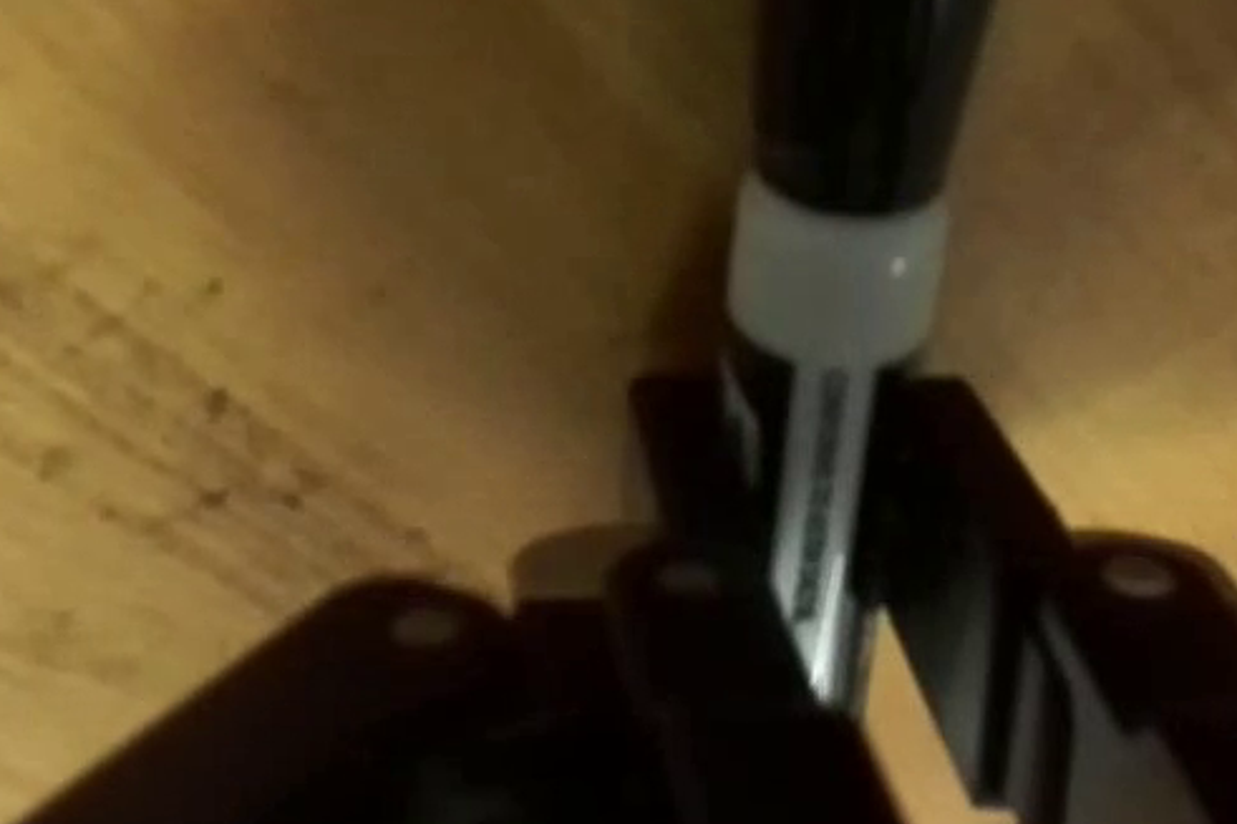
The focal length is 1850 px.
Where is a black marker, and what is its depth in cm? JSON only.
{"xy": [875, 49], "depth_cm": 13.5}
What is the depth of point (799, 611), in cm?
16.4
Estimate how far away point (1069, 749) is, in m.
0.126
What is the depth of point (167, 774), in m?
0.104
